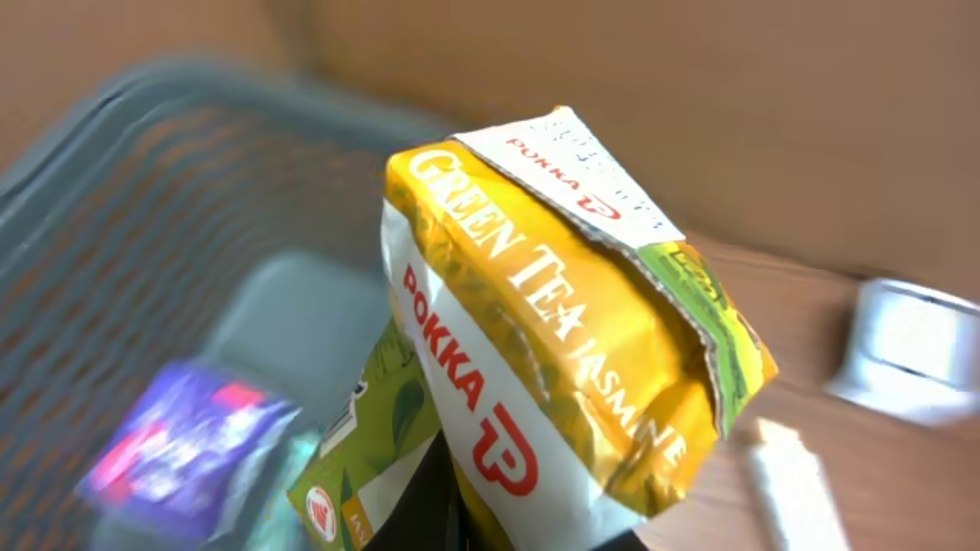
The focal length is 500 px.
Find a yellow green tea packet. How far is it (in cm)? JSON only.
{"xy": [567, 337], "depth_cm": 6.4}
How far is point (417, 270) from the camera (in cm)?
7.6
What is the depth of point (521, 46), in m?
0.53
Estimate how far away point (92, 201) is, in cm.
35.5
